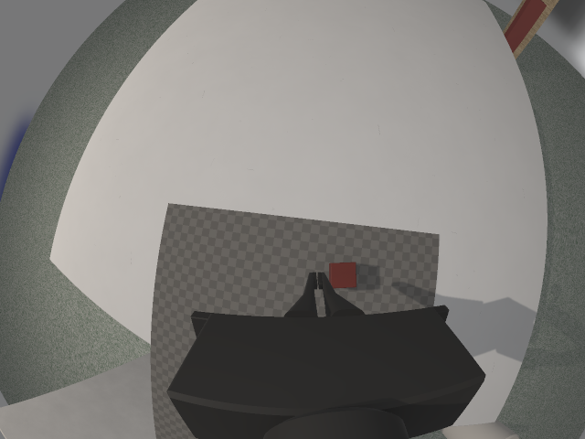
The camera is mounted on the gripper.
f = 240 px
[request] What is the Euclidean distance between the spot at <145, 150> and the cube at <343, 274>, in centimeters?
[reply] 30.3
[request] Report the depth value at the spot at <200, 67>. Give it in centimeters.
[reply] 30.8
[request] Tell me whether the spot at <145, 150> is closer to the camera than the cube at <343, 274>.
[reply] no
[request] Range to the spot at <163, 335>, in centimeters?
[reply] 22.9
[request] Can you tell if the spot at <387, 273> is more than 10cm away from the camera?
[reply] yes
